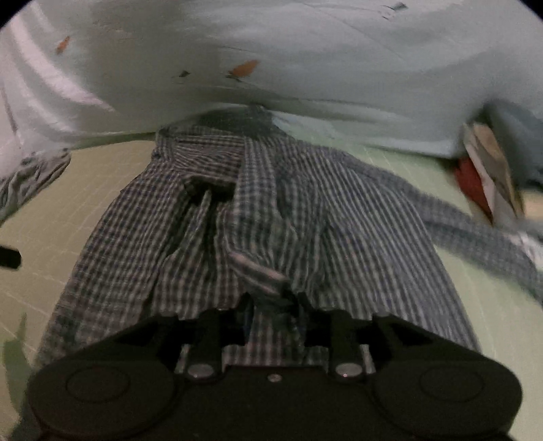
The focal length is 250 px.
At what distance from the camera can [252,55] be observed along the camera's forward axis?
0.33 metres

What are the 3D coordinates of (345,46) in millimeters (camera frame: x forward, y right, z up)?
(304, 109, 293)

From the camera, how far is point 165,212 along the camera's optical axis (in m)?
0.25

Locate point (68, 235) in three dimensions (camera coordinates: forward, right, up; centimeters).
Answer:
(26.1, -28.7, -0.2)

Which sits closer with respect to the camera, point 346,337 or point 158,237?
point 346,337

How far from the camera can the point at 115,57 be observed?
0.32 m

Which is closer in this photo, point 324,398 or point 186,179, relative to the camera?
point 324,398

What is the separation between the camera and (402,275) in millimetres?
239

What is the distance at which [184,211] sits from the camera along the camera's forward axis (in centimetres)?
26.5

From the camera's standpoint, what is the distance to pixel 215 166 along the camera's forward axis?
12.59 inches

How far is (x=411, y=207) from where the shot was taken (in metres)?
0.29

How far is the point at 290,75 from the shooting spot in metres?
0.36

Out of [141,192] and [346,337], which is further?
[141,192]

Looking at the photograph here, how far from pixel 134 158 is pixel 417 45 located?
55.1 cm

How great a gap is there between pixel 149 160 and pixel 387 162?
0.46m

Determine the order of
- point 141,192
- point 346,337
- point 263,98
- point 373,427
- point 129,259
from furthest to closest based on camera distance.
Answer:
point 263,98, point 141,192, point 129,259, point 346,337, point 373,427

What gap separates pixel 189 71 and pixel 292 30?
19.7 centimetres

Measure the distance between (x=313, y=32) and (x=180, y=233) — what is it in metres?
0.35

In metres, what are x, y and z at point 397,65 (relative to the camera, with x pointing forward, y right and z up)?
(0.317, 0.203, 0.281)

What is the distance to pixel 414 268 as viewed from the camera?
0.807 ft

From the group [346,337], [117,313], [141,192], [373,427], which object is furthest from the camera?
[141,192]

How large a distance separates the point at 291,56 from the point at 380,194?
0.851 ft

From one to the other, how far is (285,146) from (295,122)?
0.395 feet
